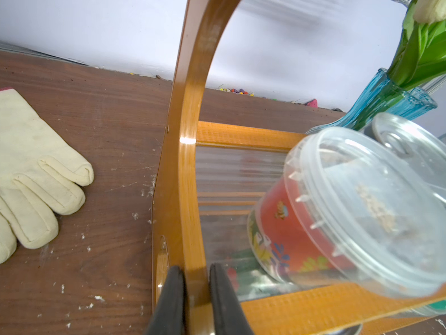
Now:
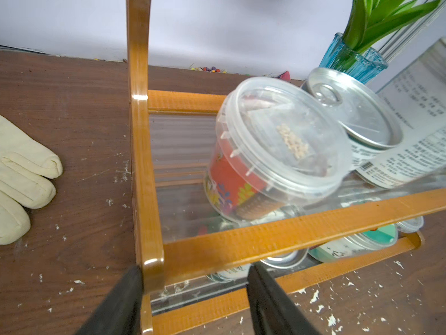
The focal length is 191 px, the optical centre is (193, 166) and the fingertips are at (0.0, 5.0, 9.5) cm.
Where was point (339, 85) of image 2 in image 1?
[404, 133]
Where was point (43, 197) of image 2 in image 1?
[73, 204]
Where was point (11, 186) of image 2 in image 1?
[44, 190]
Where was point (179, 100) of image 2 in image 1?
[218, 132]
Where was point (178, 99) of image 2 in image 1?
[217, 131]
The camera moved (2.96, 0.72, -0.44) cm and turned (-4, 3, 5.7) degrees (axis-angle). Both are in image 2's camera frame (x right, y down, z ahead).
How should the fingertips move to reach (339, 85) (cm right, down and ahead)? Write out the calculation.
Same point in image 1: (404, 133)
Lens distortion: small
Corrected for the turn = (404, 133) rotated by (4, -3, -5.7) degrees = (382, 102)
Parallax in x = 382 - 339 = 43 px
Pixels from centre = 382 - 193 = 189 px
Depth = (focal length × move right - pixels from centre × move ahead) / parallax = (191 × 2.96 - 189 × (-0.44)) / 43 = (565.36 - (-83.16)) / 43 = 648.52 / 43 = 15.1 cm
Right of the camera ≈ 11.6 cm
Down from the camera ≈ -6.0 cm
From the fingertips = (right, down, depth) - fingertips = (11.6, -6.0, 15.1) - (0.0, 5.0, 9.5) = (11.6, -11.0, 5.6) cm
Between the fingers? no
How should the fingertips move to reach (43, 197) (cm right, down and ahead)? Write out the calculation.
Same point in image 1: (73, 204)
Lens distortion: small
Corrected for the turn = (73, 204) rotated by (4, -3, -5.7) degrees = (64, 204)
Parallax in x = 64 - 43 = 21 px
Pixels from centre = 64 - 193 = -129 px
Depth = (focal length × move right - pixels from centre × move ahead) / parallax = (191 × 2.96 - (-129) × (-0.44)) / 21 = (565.36 - 56.76) / 21 = 508.6 / 21 = 24.2 cm
Right of the camera ≈ -19.1 cm
Down from the camera ≈ 3.7 cm
From the fingertips = (right, down, depth) - fingertips = (-19.1, 3.7, 24.2) - (0.0, 5.0, 9.5) = (-19.1, -1.3, 14.7) cm
Between the fingers? no
